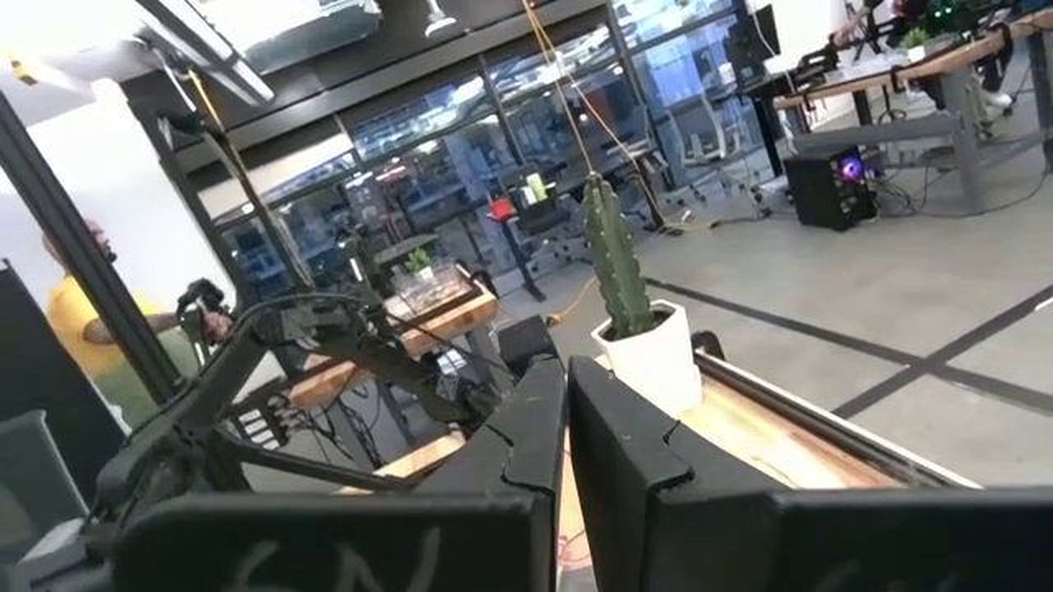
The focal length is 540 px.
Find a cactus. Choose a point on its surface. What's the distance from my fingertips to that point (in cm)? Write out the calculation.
Where the fingertips would meet: at (575, 381), depth ≈ 10.9 cm
Cactus: at (616, 263), depth ≈ 75.6 cm
Ahead = object depth - fingertip depth = 75.6 - 10.9 = 64.7 cm
Right of the fingertips ≈ 11.9 cm
Down from the fingertips ≈ -5.6 cm
Straight-line distance = sqrt(ahead^2 + right^2 + down^2) = sqrt(64.7^2 + 11.9^2 + (-5.6)^2) = 66.0 cm
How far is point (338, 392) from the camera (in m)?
1.784
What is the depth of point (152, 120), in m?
2.018
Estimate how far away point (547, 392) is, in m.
0.086
